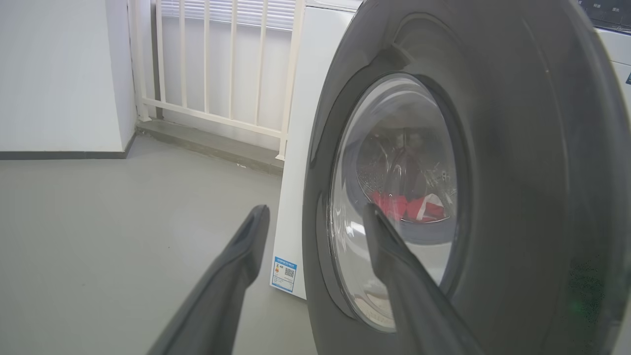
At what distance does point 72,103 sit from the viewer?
1.158 meters

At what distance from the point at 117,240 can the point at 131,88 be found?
3.382ft

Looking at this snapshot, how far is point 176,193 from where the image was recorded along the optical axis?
3.609ft

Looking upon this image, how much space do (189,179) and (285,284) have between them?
0.859 meters

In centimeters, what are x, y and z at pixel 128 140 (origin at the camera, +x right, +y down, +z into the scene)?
(-112.6, -20.1, 138.7)

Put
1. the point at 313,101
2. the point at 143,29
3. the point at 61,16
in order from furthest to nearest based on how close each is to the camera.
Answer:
the point at 143,29 → the point at 61,16 → the point at 313,101

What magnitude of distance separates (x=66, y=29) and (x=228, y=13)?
0.770 meters

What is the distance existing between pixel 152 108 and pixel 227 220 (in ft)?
3.568

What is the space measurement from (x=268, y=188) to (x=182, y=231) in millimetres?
472

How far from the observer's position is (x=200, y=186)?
1184mm

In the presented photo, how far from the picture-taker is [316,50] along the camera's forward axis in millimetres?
429

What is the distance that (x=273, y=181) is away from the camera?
1334 mm

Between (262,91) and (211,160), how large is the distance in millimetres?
531

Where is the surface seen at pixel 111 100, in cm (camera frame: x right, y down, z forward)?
(-108.5, -39.2, 120.4)

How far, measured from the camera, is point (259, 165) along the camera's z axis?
1.365 metres

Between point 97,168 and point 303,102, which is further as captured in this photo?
point 97,168

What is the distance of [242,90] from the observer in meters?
1.296

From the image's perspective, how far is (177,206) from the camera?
3.314 feet

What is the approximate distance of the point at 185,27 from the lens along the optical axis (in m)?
1.240

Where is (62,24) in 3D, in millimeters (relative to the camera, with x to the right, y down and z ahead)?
(-1199, -712, 1018)

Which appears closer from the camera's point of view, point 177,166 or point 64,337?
point 64,337

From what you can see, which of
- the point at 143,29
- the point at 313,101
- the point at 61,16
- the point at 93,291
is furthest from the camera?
the point at 143,29
